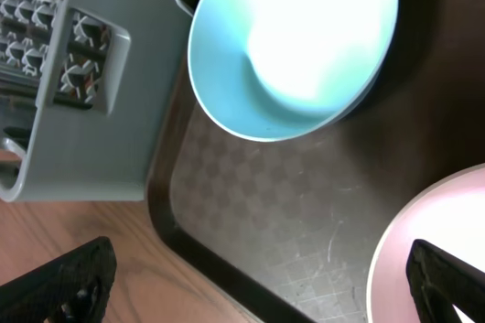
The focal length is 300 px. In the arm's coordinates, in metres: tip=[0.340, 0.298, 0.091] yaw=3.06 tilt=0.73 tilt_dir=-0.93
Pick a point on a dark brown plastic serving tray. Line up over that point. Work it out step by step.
Dark brown plastic serving tray: at (273, 212)
Spot straight below the gripper: (340, 228)
Offset right in the image ~ -0.046 m
Offset up in the image ~ 0.007 m
Image right, in the arm's axes = (cos(yaw), sin(yaw)) = (cos(3.06), sin(3.06)) = (-0.997, 0.082)
Image up, in the arm's axes = (-sin(yaw), cos(yaw)) = (-0.082, -0.997)
Move = offset right * image right + offset up * image up = -0.046 * (-0.997, 0.082) + 0.007 * (-0.082, -0.997) = (0.045, -0.011) m
Goal = tip + move = (0.340, 0.298) + (0.045, -0.011) = (0.385, 0.287) m
Distance to move = sqrt(0.045**2 + (-0.011)**2) = 0.046 m
Lined up already (within 0.02 m)? 0.046 >= 0.02, so no
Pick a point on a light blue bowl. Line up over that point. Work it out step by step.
Light blue bowl: at (287, 48)
Spot straight below the gripper: (340, 228)
Offset right in the image ~ -0.032 m
Offset up in the image ~ 0.117 m
Image right, in the arm's axes = (cos(yaw), sin(yaw)) = (cos(3.06), sin(3.06)) = (-0.997, 0.082)
Image up, in the arm's axes = (-sin(yaw), cos(yaw)) = (-0.082, -0.997)
Move = offset right * image right + offset up * image up = -0.032 * (-0.997, 0.082) + 0.117 * (-0.082, -0.997) = (0.022, -0.119) m
Goal = tip + move = (0.340, 0.298) + (0.022, -0.119) = (0.362, 0.179) m
Distance to move = sqrt(0.022**2 + (-0.119)**2) = 0.121 m
Lined up already (within 0.02 m)? 0.121 >= 0.02, so no
